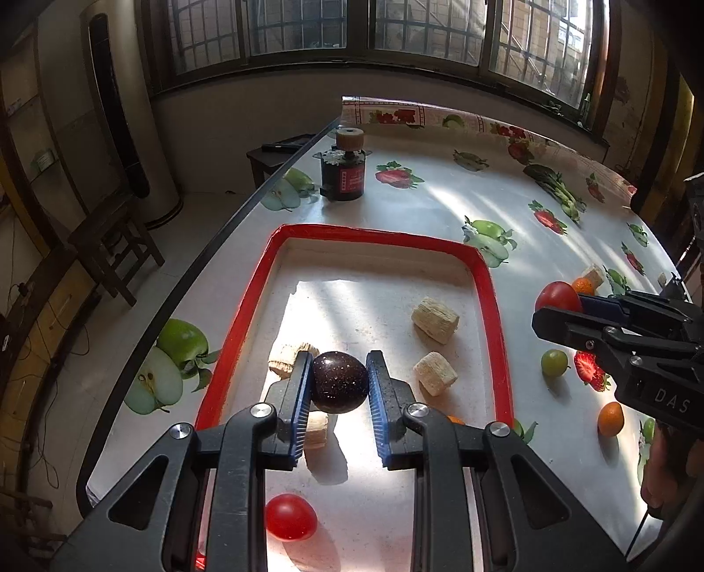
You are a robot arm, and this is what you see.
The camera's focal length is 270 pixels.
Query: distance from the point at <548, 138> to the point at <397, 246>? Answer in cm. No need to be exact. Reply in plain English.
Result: The point at <548, 138> and the point at <397, 246> sit about 52 cm from each other.
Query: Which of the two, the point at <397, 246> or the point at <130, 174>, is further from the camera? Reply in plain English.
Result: In this photo, of the point at <397, 246> and the point at <130, 174>, the more distant one is the point at <130, 174>.
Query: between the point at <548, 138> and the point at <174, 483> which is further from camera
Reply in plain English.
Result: Of the point at <548, 138> and the point at <174, 483>, the camera is farther from the point at <548, 138>.
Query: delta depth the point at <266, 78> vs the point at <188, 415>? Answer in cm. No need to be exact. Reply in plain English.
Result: The depth gap between the point at <188, 415> and the farther point at <266, 78> is 92 cm.
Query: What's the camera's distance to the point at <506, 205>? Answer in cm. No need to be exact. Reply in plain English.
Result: The point at <506, 205> sits 35 cm from the camera.
